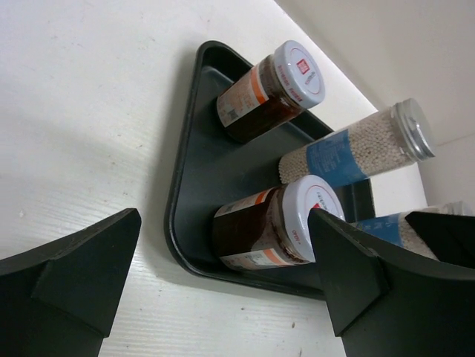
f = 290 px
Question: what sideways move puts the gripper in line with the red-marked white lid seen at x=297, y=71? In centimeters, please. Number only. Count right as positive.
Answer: 6.0

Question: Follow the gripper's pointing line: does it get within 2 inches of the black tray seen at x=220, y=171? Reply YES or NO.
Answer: NO.

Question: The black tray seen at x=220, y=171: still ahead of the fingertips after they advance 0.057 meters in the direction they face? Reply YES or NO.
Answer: YES.

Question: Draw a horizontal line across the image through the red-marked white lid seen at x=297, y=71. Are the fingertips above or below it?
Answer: Below.

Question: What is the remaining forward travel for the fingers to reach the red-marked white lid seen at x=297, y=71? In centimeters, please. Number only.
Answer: 14.4

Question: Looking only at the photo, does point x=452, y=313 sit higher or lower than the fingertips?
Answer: Lower.

